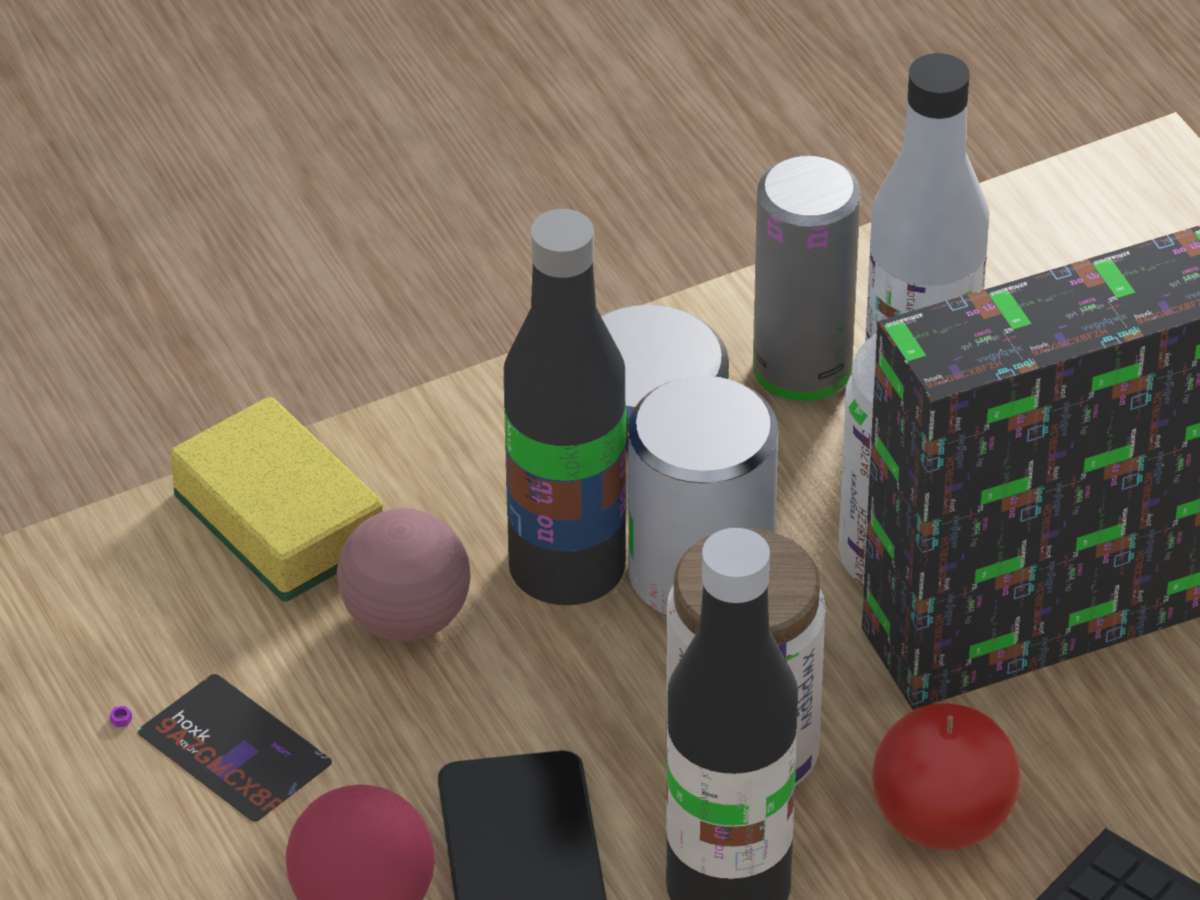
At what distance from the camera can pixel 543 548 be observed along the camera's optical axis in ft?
7.725

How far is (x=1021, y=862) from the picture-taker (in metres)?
2.261

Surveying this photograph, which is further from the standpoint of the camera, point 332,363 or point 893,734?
point 332,363

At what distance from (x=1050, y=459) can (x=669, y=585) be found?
222 millimetres

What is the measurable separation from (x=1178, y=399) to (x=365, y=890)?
45.3cm

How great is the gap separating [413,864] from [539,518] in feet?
0.730

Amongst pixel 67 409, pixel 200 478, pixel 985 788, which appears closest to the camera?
pixel 985 788

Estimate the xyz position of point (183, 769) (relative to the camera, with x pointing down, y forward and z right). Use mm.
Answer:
(157, 2306, -204)

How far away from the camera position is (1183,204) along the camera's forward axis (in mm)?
2590

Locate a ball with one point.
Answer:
(403, 574)

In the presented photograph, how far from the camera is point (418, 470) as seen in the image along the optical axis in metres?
2.449

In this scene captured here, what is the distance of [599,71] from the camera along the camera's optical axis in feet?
13.128

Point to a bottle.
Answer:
(731,738)

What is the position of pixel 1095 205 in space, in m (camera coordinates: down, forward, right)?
(-0.135, 2.590, 0.273)

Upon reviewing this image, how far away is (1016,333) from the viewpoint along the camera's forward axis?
2.208 m

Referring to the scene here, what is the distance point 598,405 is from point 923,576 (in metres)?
0.179

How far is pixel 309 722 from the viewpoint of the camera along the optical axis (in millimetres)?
2327

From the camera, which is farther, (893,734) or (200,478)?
(200,478)

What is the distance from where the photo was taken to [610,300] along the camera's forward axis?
3.802m
